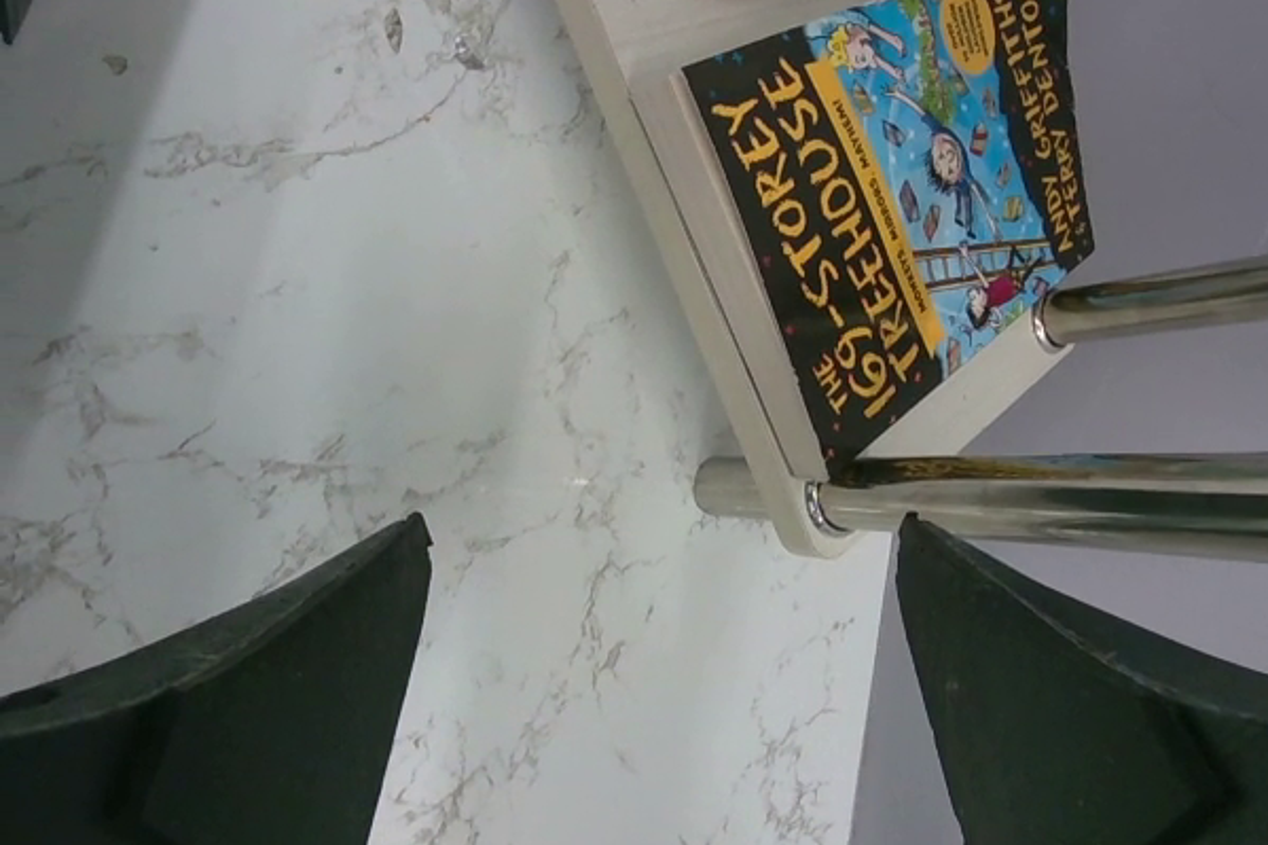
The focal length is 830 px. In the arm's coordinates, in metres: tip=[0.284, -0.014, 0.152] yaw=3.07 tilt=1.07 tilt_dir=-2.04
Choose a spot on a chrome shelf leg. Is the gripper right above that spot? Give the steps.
Chrome shelf leg: pixel (1103, 492)
Going straight down, the gripper lands at: (410, 515)
Gap right in the image ≈ 0.115 m
Gap up in the image ≈ 0.006 m
Image right, in the arm's axes = (cos(yaw), sin(yaw)) = (cos(3.07), sin(3.07)) = (-0.997, 0.072)
Image up, in the arm's axes = (-sin(yaw), cos(yaw)) = (-0.072, -0.997)
Move = gap right * image right + gap up * image up = 0.115 * (-0.997, 0.072) + 0.006 * (-0.072, -0.997) = (-0.115, 0.002) m
Goal = tip + move = (0.284, -0.014) + (-0.115, 0.002) = (0.169, -0.012) m
Distance to move = sqrt((-0.115)^2 + 0.002^2) = 0.115 m
Lined up (within 0.02 m)? 0.115 >= 0.02, so no
